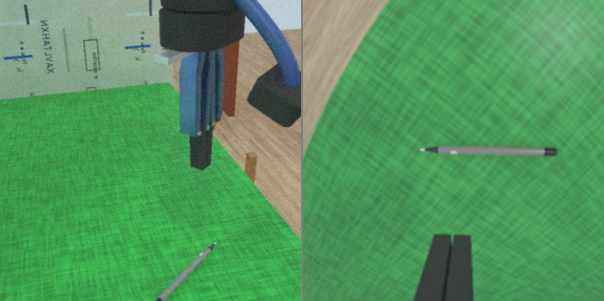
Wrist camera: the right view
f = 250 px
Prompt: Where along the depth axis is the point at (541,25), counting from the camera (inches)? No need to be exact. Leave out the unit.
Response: 8

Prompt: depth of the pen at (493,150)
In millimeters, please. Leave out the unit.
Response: 229

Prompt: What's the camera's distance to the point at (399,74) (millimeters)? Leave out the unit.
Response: 222

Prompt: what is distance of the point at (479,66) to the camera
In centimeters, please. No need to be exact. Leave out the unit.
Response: 21

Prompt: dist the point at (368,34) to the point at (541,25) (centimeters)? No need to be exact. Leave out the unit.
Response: 16

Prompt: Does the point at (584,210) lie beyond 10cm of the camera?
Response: yes

